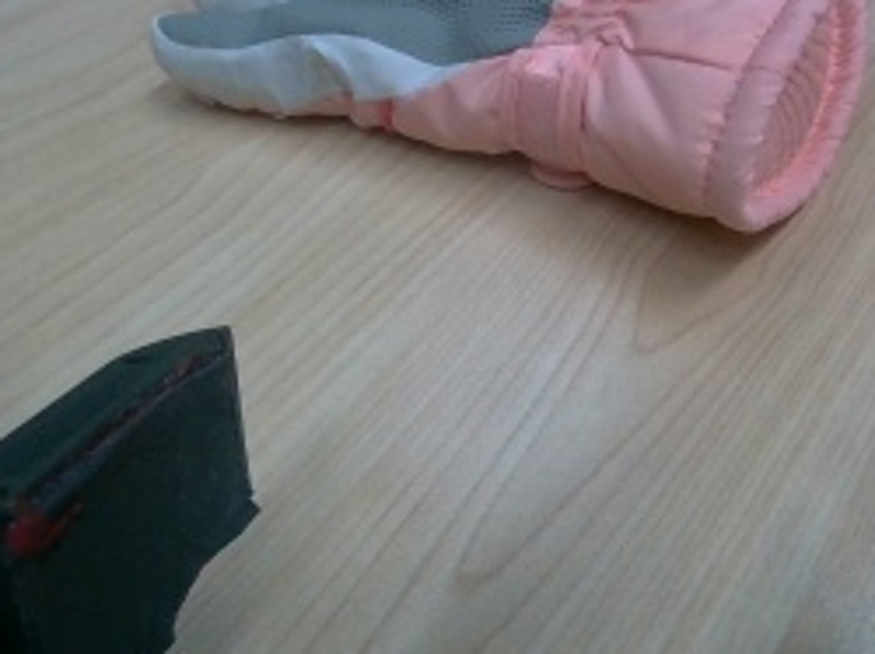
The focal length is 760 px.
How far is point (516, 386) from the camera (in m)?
0.149
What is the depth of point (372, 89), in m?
0.193
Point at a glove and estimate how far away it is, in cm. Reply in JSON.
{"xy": [579, 43], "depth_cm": 17.0}
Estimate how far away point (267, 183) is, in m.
0.198
